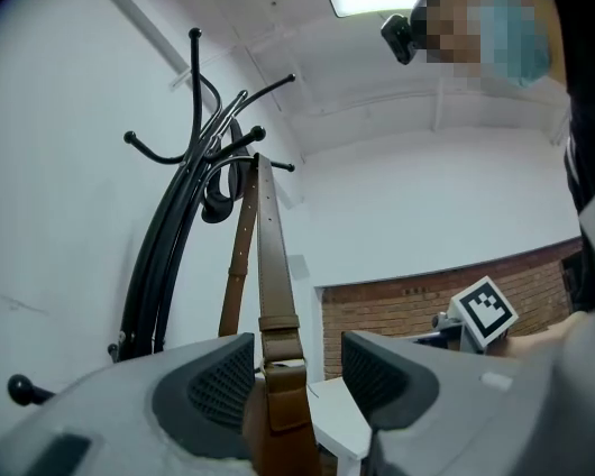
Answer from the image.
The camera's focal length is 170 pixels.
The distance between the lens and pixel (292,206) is 1.61 metres.
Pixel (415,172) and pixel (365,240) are 0.98 metres apart.
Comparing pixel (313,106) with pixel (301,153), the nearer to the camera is pixel (313,106).
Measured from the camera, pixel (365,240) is 1.40 metres away.
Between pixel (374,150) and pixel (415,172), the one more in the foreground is pixel (415,172).
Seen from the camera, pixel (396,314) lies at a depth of 1.15 metres.
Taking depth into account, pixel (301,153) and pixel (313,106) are 0.61 metres apart.
